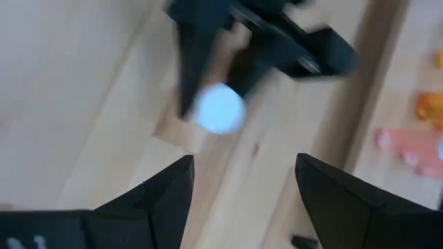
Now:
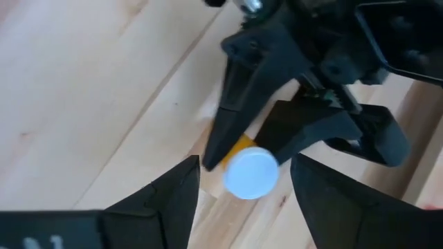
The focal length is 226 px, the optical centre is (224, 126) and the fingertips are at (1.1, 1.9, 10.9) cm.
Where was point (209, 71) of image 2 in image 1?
[164, 42]
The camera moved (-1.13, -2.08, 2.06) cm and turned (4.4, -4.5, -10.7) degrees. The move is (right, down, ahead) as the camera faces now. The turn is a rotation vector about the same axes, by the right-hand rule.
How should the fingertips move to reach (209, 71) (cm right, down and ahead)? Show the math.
Match in image 1: (164, 42)
Lens distortion: small, but the point shifts too little to triangulate reliably
Depth ≈ 18.2 cm
Right of the camera = (x − centre x) × depth ÷ focal length = (209 − 224) × 18.2 ÷ 226 = -1.2 cm
Down from the camera = (y − centre y) × depth ÷ focal length = (71 − 126) × 18.2 ÷ 226 = -4.4 cm
Offset = (right, down, depth) − fingertips = (-1.2, -4.4, 18.2) − (1.1, 1.9, 10.9) = (-2.3, -6.3, 7.3) cm
Between the fingers? no
